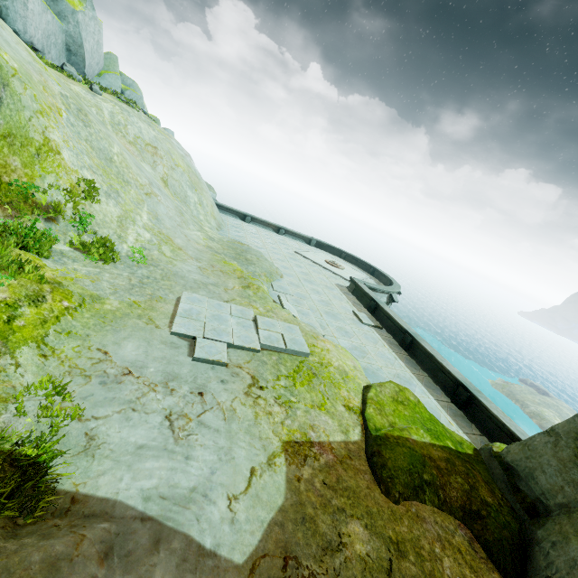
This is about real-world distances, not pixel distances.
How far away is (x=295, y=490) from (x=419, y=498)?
267 cm

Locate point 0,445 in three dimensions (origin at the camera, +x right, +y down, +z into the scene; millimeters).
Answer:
(-3245, 1762, 3250)

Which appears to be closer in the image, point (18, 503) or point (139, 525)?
point (18, 503)

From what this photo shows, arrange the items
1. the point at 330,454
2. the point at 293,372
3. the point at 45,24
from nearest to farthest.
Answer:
1. the point at 330,454
2. the point at 293,372
3. the point at 45,24

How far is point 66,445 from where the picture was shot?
4320mm

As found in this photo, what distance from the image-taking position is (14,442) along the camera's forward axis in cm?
353

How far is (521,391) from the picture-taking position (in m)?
44.2

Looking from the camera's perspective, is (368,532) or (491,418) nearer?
(368,532)

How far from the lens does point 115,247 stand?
9.96 metres

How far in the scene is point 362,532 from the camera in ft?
15.2

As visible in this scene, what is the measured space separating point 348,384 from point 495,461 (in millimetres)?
3959

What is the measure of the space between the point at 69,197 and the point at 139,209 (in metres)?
3.23

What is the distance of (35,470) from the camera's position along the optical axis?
3453mm

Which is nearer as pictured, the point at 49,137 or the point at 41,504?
the point at 41,504

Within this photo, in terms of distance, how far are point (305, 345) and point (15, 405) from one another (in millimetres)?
6575

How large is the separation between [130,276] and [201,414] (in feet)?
18.1

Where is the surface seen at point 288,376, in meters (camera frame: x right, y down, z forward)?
(-0.01, 2.30, 7.63)

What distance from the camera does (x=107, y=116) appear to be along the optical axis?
16.1 metres

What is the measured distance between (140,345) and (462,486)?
7.67 metres

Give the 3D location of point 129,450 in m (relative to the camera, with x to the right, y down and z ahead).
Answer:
(-2.46, 2.49, 4.46)

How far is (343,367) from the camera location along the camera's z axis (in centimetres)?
923

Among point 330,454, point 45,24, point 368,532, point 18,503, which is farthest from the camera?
point 45,24

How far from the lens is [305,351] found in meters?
8.68
